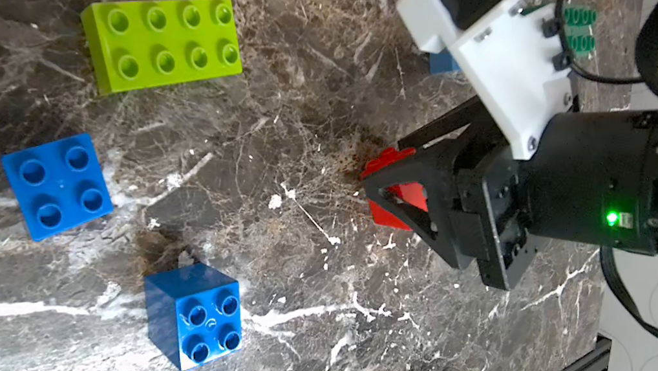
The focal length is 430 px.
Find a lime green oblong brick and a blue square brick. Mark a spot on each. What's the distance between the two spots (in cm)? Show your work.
Lime green oblong brick: pixel (156, 43), depth ≈ 18.2 cm
Blue square brick: pixel (57, 180), depth ≈ 16.7 cm
Difference across the image ≈ 6.4 cm
Depth difference = 18.2 − 16.7 = 1.5 cm
Straight-line distance = √(difference across the image² + depth difference²) = √(6.4² + 1.5²) = 6.6 cm
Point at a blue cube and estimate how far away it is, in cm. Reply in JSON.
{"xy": [194, 294], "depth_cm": 18.8}
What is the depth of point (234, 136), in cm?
23.4
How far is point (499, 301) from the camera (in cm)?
44.2
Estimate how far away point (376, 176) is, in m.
0.271
